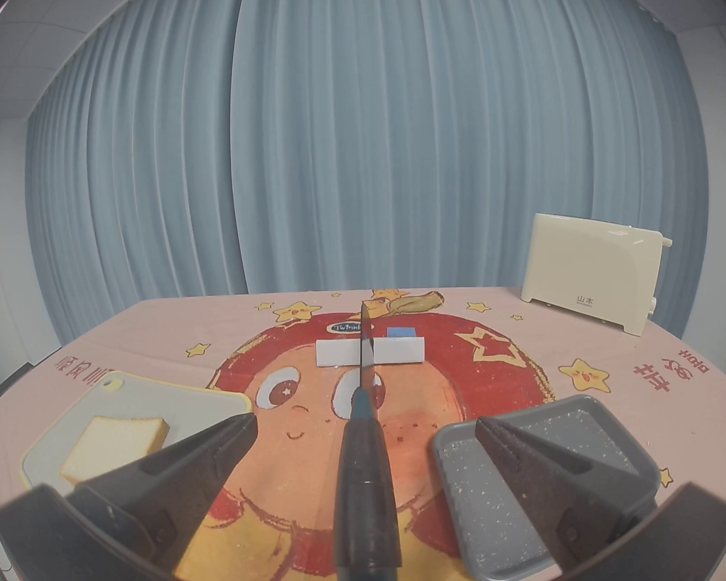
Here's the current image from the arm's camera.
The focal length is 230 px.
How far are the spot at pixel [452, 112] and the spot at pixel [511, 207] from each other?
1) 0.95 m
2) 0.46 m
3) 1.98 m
2
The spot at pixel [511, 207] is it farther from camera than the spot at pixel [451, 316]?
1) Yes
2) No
1
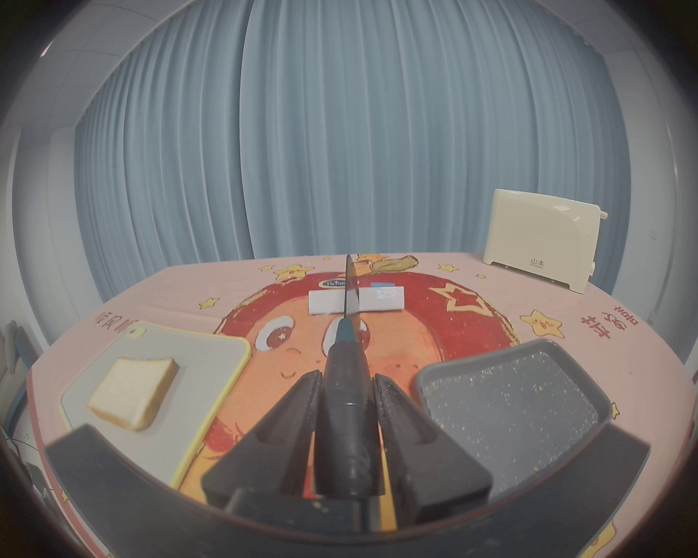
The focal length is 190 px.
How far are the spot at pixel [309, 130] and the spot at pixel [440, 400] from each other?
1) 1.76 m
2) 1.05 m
2
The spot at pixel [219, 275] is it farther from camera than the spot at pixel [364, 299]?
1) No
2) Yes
2
